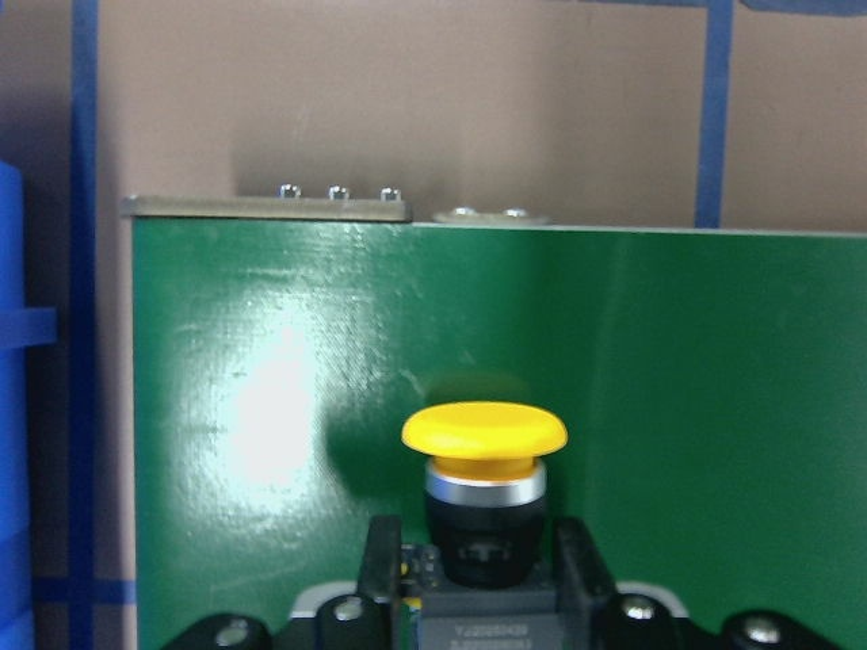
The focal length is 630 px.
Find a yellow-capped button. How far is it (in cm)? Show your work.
Location: (485, 440)
Endpoints: (404, 441), (565, 441)
Span in pixels = 565 − 404 = 161 px
Actual span ≈ 4.2 cm
Distance from the camera = focal length × actual span ÷ span in pixels = 630 × 4.2 ÷ 161 = 16.4 cm
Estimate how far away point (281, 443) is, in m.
0.183
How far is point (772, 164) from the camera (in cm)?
25.9
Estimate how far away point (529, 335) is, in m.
0.185
